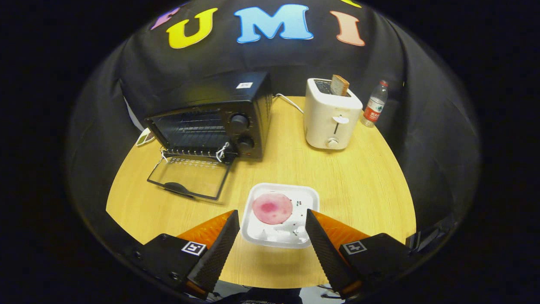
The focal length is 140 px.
depth order the single round wooden table at (x=366, y=179) vs pixel (x=194, y=221) - farther = single round wooden table at (x=366, y=179)
depth at pixel (x=359, y=128) (millimetres) = 437
farther from camera (pixel (x=377, y=95) vs pixel (x=379, y=178)) = pixel (x=377, y=95)
extra camera distance pixel (x=286, y=180) compared to pixel (x=254, y=228) (millimetres) = 79
straight-line distance pixel (x=254, y=228) to the single round wooden table at (x=366, y=179) (millimetres) = 294
